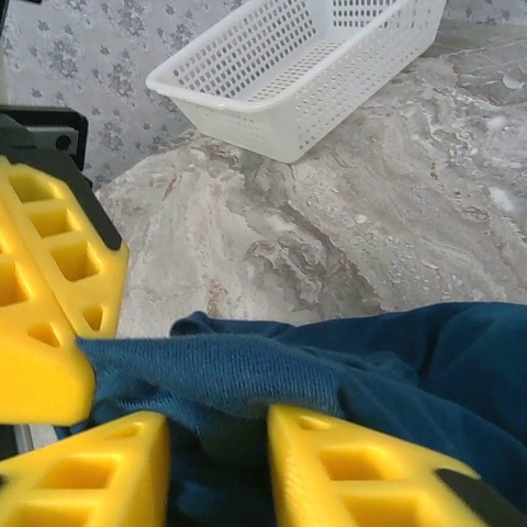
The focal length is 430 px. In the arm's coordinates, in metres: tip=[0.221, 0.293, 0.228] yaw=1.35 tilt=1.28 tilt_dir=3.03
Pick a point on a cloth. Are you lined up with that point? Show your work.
Cloth: pixel (459, 379)
Spot straight below the gripper: (218, 426)
Offset right in the picture: about 0.084 m
Offset up in the picture: about 0.086 m
Picture right, in the arm's axes = (cos(yaw), sin(yaw)) = (cos(1.35), sin(1.35)) = (0.219, 0.976)
Picture up, in the arm's axes = (-sin(yaw), cos(yaw)) = (-0.976, 0.219)
Move = offset right * picture right + offset up * picture up = 0.084 * (0.219, 0.976) + 0.086 * (-0.976, 0.219) = (-0.066, 0.101) m
Target = tip + move = (0.221, 0.293) + (-0.066, 0.101) = (0.155, 0.394) m
Length of the move = sqrt((-0.066)^2 + 0.101^2) = 0.121 m
Lined up (within 0.02 m)? 0.121 >= 0.02, so no
